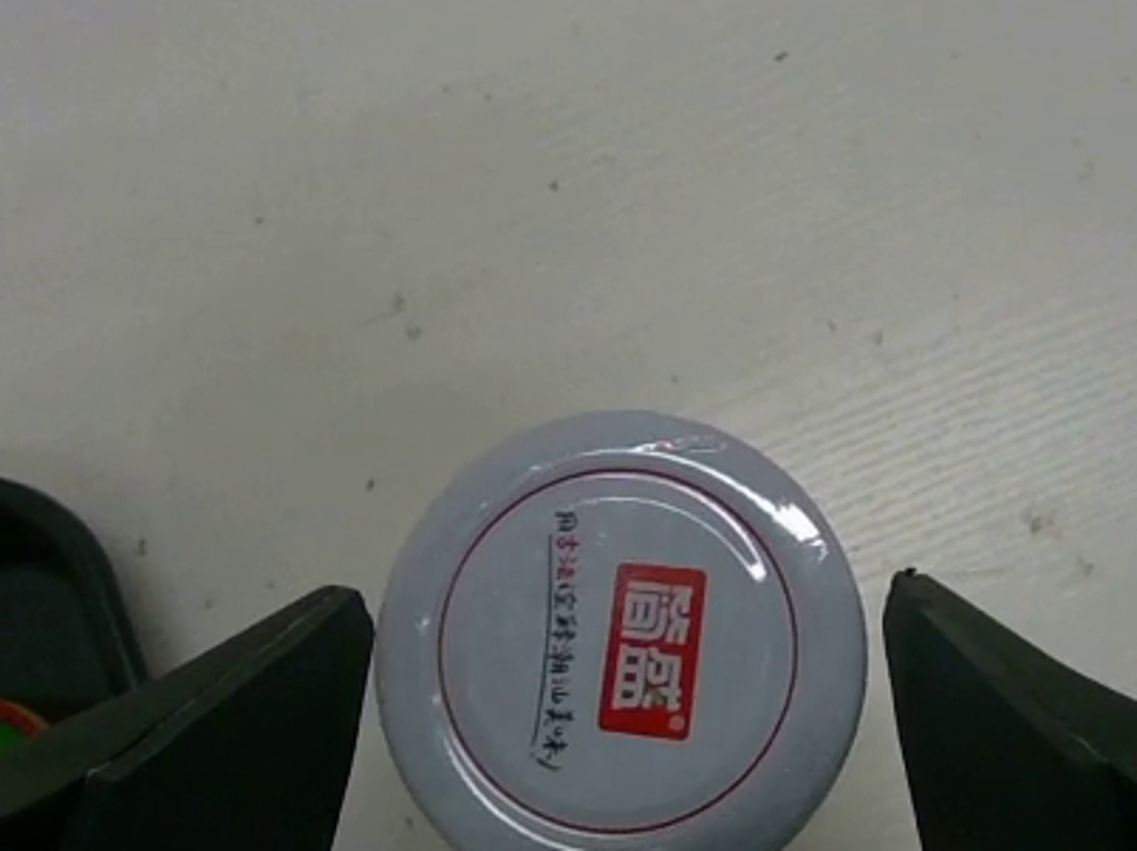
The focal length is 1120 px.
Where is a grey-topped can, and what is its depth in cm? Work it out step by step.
Location: (620, 651)
Edge pixels: (377, 661), (864, 661)
Size in pixels = 864 - 377 = 487 px
True size ~ 6.0 cm
Depth = focal length * true size / size in pixels = 1120 * 6.0 / 487 = 13.8 cm
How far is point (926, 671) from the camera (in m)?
0.127
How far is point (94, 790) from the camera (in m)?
0.081
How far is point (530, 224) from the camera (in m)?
0.253
